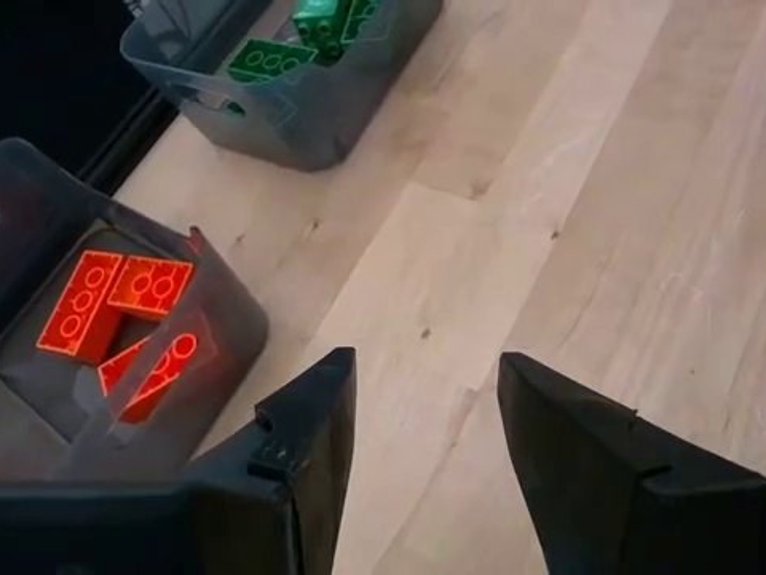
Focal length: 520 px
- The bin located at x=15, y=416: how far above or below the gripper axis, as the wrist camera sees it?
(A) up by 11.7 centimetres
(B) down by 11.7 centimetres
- B
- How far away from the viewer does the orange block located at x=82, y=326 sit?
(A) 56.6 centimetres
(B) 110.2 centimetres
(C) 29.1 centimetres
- C
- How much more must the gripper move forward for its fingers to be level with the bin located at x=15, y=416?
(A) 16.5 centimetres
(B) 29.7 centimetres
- A
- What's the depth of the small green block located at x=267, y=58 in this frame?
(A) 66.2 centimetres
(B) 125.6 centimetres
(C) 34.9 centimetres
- C
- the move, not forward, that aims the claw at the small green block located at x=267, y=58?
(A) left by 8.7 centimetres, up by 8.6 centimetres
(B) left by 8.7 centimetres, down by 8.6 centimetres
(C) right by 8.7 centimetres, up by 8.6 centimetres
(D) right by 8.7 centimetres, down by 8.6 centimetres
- A
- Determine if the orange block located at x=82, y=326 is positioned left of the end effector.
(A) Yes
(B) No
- A
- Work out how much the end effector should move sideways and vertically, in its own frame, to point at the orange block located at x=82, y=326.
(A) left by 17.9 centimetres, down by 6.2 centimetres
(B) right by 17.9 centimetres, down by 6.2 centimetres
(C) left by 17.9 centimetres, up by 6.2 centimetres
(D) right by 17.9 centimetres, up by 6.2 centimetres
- A
